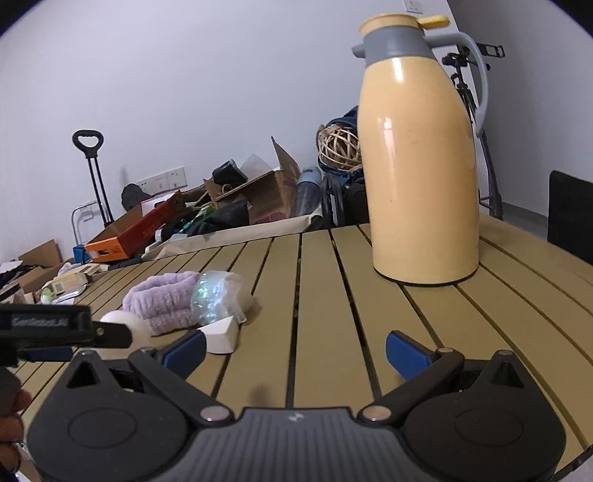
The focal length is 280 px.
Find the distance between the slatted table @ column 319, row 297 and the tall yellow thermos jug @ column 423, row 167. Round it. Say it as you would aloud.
Seven inches.
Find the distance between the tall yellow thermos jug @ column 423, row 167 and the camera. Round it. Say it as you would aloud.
Nine inches.
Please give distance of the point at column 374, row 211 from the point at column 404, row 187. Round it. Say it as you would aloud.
Two inches.
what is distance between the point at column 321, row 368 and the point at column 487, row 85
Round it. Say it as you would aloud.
Thirteen inches.
